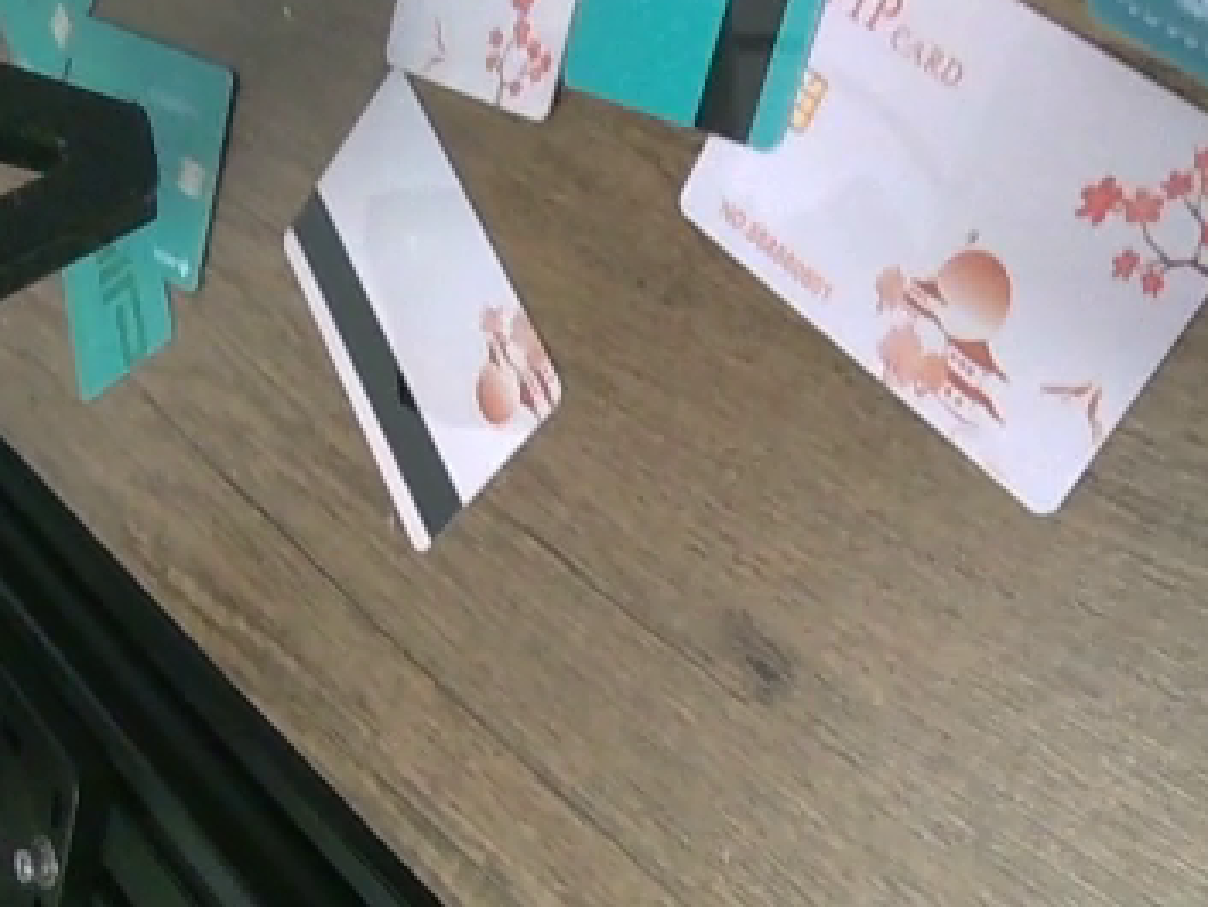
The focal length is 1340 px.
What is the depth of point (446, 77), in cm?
26.1
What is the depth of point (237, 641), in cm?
32.3
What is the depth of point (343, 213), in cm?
28.6
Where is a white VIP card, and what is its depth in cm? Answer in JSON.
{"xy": [987, 210], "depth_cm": 18.6}
